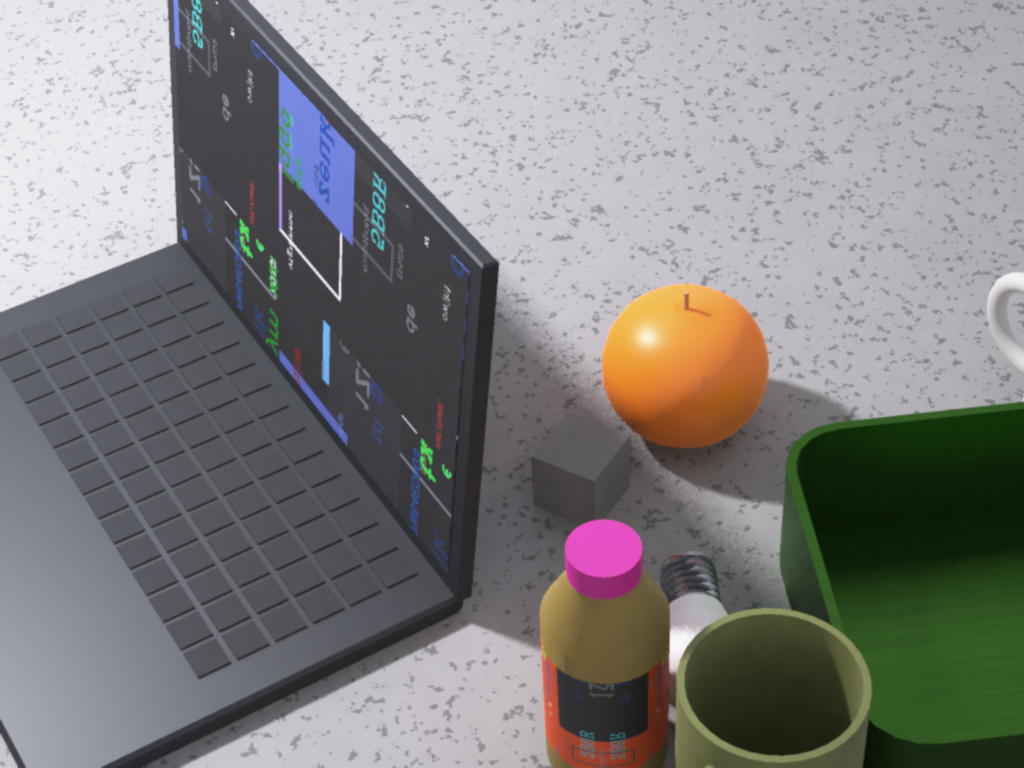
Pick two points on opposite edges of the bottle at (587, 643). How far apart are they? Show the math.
True size ≈ 5.1 cm
Edges: (541, 643), (669, 643)
Size in the image = 669 − 541 = 128 px
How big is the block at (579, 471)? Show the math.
True size ≈ 4.7 cm
Edges: (562, 516), (598, 424)
Size in the image = √((598 − 562)² + (516 − 424)²) = 99 px
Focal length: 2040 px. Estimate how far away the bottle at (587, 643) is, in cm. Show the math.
Depth = focal length × true size / size in the image = 2040 × 5.1 / 128 = 81.3 cm
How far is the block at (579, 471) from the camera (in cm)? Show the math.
Depth = focal length × true size / size in the image = 2040 × 4.7 / 99 = 96.8 cm
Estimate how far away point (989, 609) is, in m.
0.921
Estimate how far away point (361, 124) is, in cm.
88.1
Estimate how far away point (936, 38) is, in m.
1.253
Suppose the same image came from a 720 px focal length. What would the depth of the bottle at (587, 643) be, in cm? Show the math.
Depth = focal length × true size / size in the image = 720 × 5.1 / 128 = 28.7 cm
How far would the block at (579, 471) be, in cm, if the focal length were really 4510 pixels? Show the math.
Depth = focal length × true size / size in the image = 4510 × 4.7 / 99 = 214.1 cm
